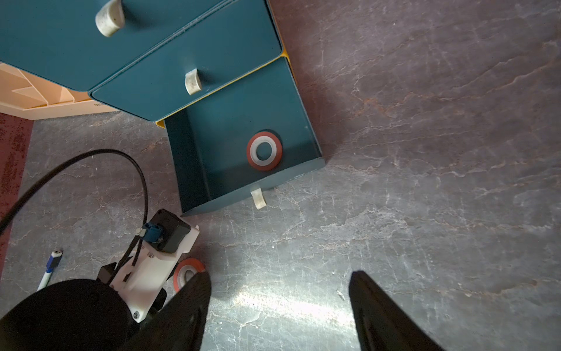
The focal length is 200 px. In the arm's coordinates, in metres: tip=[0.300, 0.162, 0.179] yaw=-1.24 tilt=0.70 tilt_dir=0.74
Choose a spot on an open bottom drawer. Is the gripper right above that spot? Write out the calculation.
Open bottom drawer: at (191, 170)
Where the gripper would land: (318, 236)
Offset right in the picture ≈ -0.178 m
Offset up in the picture ≈ 0.083 m
Picture right, in the arm's axes = (cos(yaw), sin(yaw)) = (cos(-1.24), sin(-1.24)) = (0.325, -0.946)
Picture up, in the arm's axes = (-sin(yaw), cos(yaw)) = (0.946, 0.325)
Move = offset right · picture right + offset up · picture up = -0.178 · (0.325, -0.946) + 0.083 · (0.946, 0.325) = (0.021, 0.195) m
Target = tip + move = (0.300, 0.162) + (0.021, 0.195) = (0.321, 0.357) m
Length of the move = √(0.021² + 0.195²) = 0.196 m
Lined up (within 0.02 m)? 0.196 ≥ 0.02, so no
